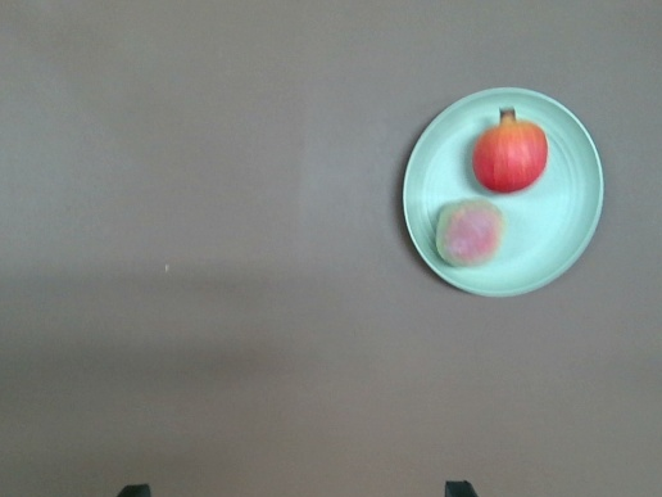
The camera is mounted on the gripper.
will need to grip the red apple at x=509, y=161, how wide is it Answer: roughly 2.8 inches
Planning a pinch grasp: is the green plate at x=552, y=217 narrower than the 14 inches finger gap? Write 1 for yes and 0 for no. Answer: 1
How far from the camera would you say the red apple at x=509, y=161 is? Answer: roughly 19.8 inches
